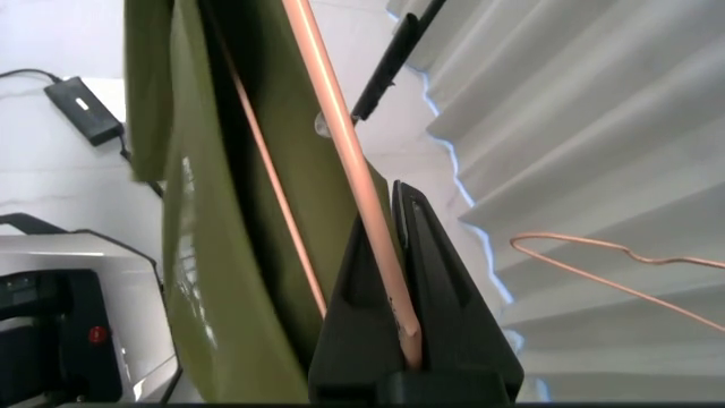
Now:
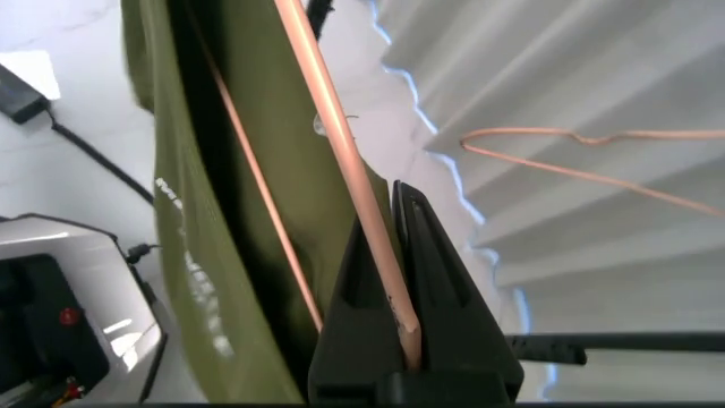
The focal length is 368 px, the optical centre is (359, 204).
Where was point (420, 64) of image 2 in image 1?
[466, 136]
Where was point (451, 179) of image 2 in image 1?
[482, 253]
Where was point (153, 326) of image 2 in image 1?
[172, 359]
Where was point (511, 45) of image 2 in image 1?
[556, 133]
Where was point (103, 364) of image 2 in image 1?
[117, 387]
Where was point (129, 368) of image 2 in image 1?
[138, 398]
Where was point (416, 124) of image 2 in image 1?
[453, 194]
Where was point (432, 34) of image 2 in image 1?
[479, 112]
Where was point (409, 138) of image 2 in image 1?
[445, 206]
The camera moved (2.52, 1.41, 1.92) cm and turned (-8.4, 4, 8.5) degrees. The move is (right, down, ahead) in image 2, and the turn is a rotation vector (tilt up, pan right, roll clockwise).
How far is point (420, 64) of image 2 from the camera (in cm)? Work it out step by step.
Same point in image 1: (466, 136)
Lens distortion: small
Without the rotation = (466, 136) rotated by (8.4, -4, -8.5) degrees = (427, 66)
Parallax in x = 427 − 420 = 7 px, too small to triangulate
Estimated depth ≈ 144.1 cm
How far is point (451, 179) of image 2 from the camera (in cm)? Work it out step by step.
Same point in image 1: (482, 253)
Lens distortion: small
Without the rotation = (482, 253) rotated by (8.4, -4, -8.5) degrees = (455, 182)
Parallax in x = 455 − 451 = 4 px, too small to triangulate
Estimated depth ≈ 144.0 cm
